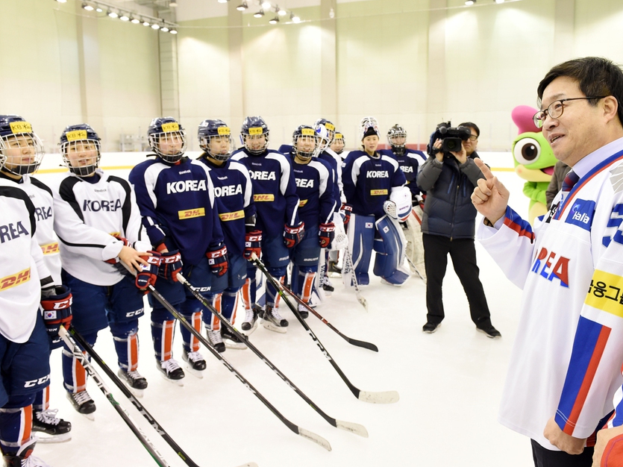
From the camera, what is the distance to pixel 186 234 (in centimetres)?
274

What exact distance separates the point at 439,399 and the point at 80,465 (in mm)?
1549

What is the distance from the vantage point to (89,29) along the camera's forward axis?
10.8m

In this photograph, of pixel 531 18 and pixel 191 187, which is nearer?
pixel 191 187

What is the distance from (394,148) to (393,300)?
4.90 feet

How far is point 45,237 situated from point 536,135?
151 inches

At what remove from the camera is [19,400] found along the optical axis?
1.75m

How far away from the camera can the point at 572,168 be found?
41.8 inches

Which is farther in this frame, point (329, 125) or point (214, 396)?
point (329, 125)

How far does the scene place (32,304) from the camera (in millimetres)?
1697

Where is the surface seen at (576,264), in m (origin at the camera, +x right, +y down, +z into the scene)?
(0.50, 0.06, 0.97)

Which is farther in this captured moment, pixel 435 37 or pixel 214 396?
pixel 435 37

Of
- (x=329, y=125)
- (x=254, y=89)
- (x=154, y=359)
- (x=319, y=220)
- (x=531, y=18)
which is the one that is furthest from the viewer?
(x=254, y=89)

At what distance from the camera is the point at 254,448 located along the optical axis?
2024 mm

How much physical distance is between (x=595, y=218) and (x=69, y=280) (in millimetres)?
2119

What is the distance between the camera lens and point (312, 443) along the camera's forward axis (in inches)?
80.8

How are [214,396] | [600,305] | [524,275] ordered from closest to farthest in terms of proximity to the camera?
[600,305] → [524,275] → [214,396]

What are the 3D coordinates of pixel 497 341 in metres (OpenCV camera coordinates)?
(1.15, 0.67, 3.18)

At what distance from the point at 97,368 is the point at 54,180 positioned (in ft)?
3.57

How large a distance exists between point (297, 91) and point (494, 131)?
4.47m

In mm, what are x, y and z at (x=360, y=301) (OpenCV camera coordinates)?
(379, 520, 3960)

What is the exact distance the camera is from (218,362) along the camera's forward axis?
9.45ft

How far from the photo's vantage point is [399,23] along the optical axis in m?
10.2
